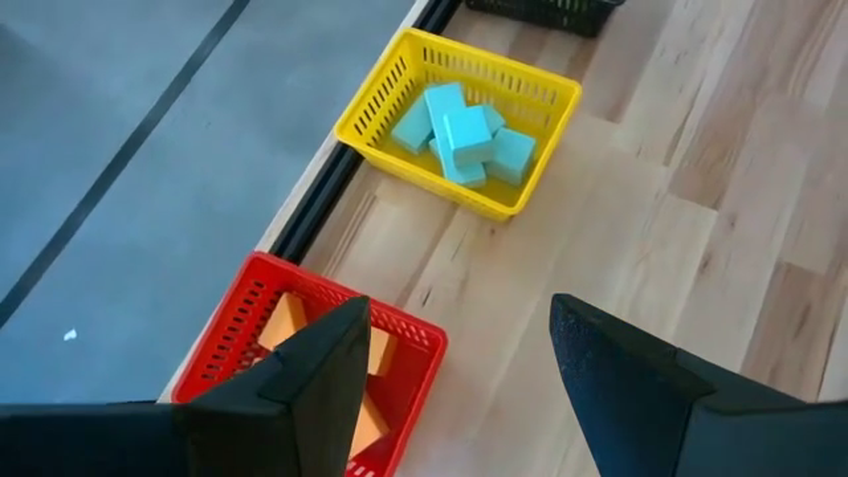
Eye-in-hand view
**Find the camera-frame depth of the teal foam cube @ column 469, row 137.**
0.299 m

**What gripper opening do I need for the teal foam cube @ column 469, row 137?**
0.029 m

